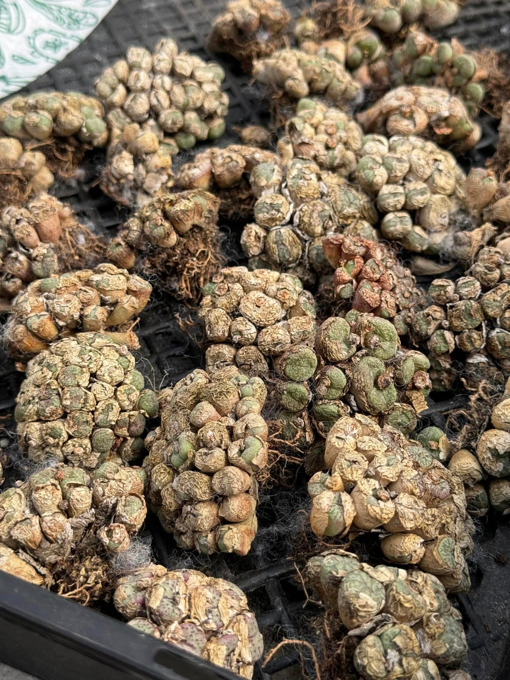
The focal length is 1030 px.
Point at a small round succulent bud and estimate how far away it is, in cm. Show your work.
Location: (332, 513)
Edge pixels: (317, 534), (345, 493)
Size in pixels = sqrt((345 - 317)^2 + (534 - 493)^2) = 50 px
True size: about 1.6 cm
Distance from the camera = focal length * true size / size in pixels = 1030 * 1.6 / 50 = 33.0 cm
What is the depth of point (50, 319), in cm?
37.6
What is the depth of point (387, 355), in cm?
36.7
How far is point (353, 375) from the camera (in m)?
0.365
